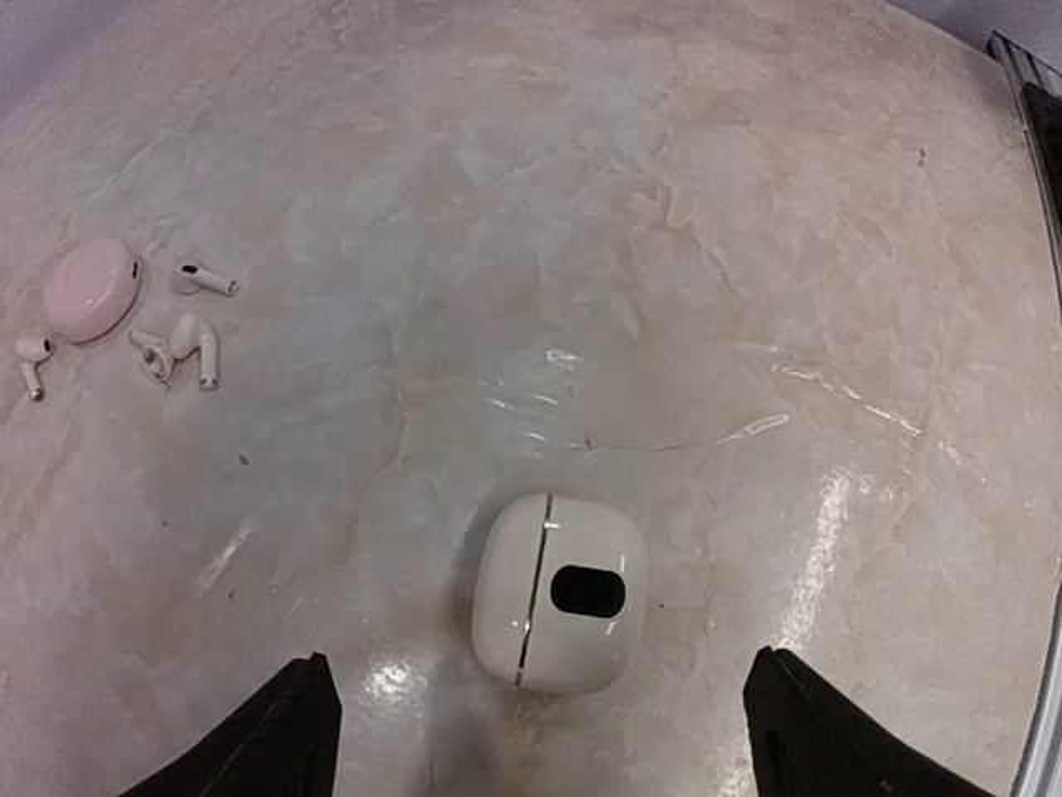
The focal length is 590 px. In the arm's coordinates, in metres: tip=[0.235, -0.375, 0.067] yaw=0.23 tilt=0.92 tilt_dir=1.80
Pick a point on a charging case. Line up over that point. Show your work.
Charging case: at (561, 588)
Spot straight below the gripper: (539, 684)
Error right in the image ≈ 0.006 m
Error up in the image ≈ 0.024 m
Image right, in the arm's axes = (cos(yaw), sin(yaw)) = (cos(0.23), sin(0.23)) = (0.974, 0.228)
Image up, in the arm's axes = (-sin(yaw), cos(yaw)) = (-0.228, 0.974)
Move = error right · image right + error up · image up = 0.006 · (0.974, 0.228) + 0.024 · (-0.228, 0.974) = (0.000, 0.025) m
Goal = tip + move = (0.235, -0.375) + (0.000, 0.025) = (0.235, -0.350) m
Distance to move = √(0.000² + 0.025²) = 0.025 m
Lined up before the move (within 0.02 m)? 0.025 ≥ 0.02, so no
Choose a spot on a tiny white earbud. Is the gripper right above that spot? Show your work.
Tiny white earbud: at (189, 278)
Spot straight below the gripper: (539, 684)
Error right in the image ≈ -0.135 m
Error up in the image ≈ 0.138 m
Image right, in the arm's axes = (cos(yaw), sin(yaw)) = (cos(0.23), sin(0.23)) = (0.974, 0.228)
Image up, in the arm's axes = (-sin(yaw), cos(yaw)) = (-0.228, 0.974)
Move = error right · image right + error up · image up = -0.135 · (0.974, 0.228) + 0.138 · (-0.228, 0.974) = (-0.163, 0.104) m
Goal = tip + move = (0.235, -0.375) + (-0.163, 0.104) = (0.072, -0.271) m
Distance to move = √((-0.163)² + 0.104²) = 0.193 m
Lined up (within 0.02 m)? 0.193 ≥ 0.02, so no
